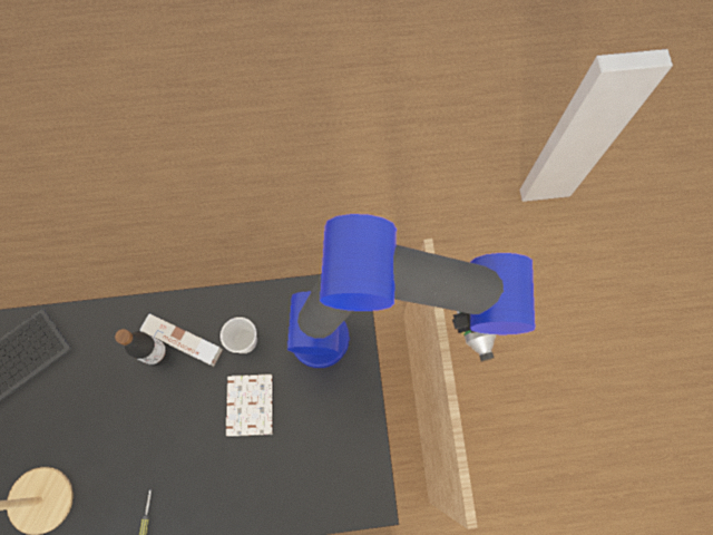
The box seen at (250, 405) is how far from point (333, 127), in m? Reply in plain English. As the crow flies, point (333, 127) to the box seen at (250, 405) is 1.33 metres.
Point (46, 486) is how far from the bottle seen at (144, 347), in m? Reply in plain English. As the crow flies, the bottle seen at (144, 347) to point (46, 486) is 0.41 metres.
Point (156, 287) is how far from point (128, 347), in m? Reply in plain English. As the crow flies, point (128, 347) to point (156, 287) is 0.96 metres.
Point (22, 323) is how far from point (45, 516), in m? Reply in plain English. As the crow flies, point (45, 516) to point (22, 323) is 0.46 metres.
Can you tell how far the bottle seen at (144, 347) is from the camera, in m? Reply in plain English. The z-distance from the camera to the bottle seen at (144, 347) is 1.38 metres.
I'd like the distance from the camera to point (527, 275). Report lengths in m. Reply in plain English. The scene depth at point (527, 275) is 1.03 metres.
Estimate how far from the lens the box seen at (250, 405) is. Report lengths in m. Reply in plain English. The depth of the box seen at (250, 405) is 1.47 metres.
Seen from the camera, which is farther off, point (45, 516) or point (156, 287)? Reply in plain English. Comparing how far point (45, 516) and point (156, 287) are from the camera, the farther is point (156, 287).
